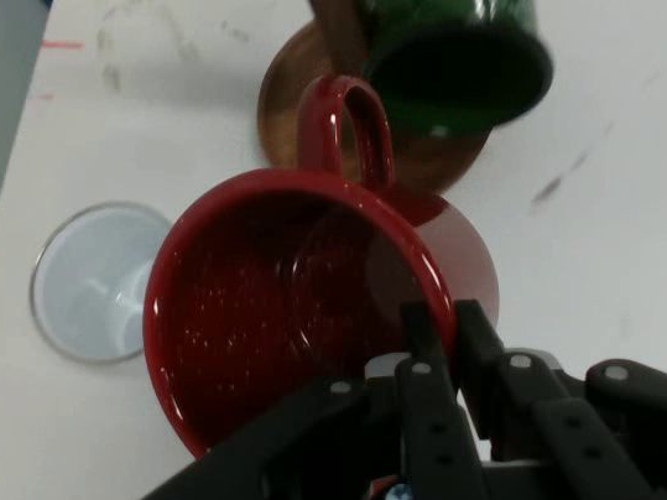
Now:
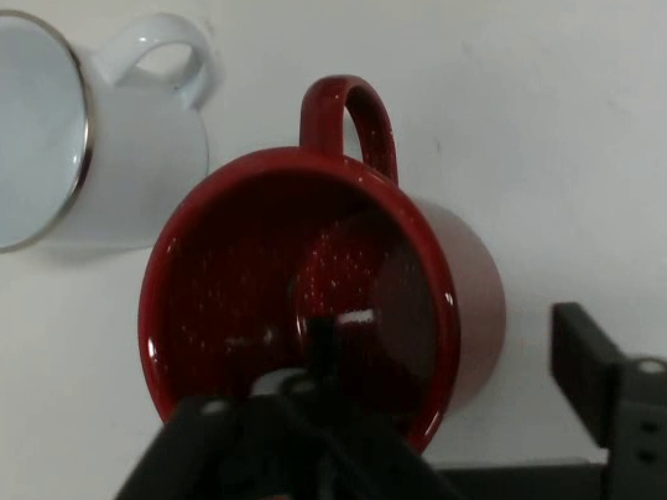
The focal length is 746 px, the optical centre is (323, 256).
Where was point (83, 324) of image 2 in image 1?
[73, 417]
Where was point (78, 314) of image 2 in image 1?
[72, 407]
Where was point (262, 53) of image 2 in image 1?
hidden
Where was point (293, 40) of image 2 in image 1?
hidden
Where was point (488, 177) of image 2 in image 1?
hidden
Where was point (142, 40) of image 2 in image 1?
hidden
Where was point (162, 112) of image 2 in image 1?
hidden
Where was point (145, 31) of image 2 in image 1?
hidden
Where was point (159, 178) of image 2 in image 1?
hidden
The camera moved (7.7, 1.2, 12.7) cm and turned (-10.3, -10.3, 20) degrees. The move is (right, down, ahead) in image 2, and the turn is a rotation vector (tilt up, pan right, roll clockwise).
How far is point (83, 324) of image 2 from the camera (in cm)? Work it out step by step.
Same point in image 1: (73, 417)
Lens distortion: small
With the camera's turn undone = (73, 417) rotated by (10.3, 10.3, -20) degrees = (260, 328)
Parallax in x = 260 − 83 = 177 px
Pixels from centre = 260 − 323 = -63 px
Depth = (focal length × move right − pixels from centre × move ahead) / parallax = (746 × 7.7 − (-63) × 12.7) / 177 = (5744.2 − (-800.1)) / 177 = 6544.3 / 177 = 37.0 cm
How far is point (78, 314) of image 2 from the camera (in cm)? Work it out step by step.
Same point in image 1: (72, 407)
Lens distortion: small
With the camera's turn undone = (72, 407) rotated by (10.3, 10.3, -20) degrees = (256, 319)
Parallax in x = 256 − 78 = 178 px
Pixels from centre = 256 − 323 = -67 px
Depth = (focal length × move right − pixels from centre × move ahead) / parallax = (746 × 7.7 − (-67) × 12.7) / 178 = (5744.2 − (-850.9)) / 178 = 6595.1 / 178 = 37.1 cm
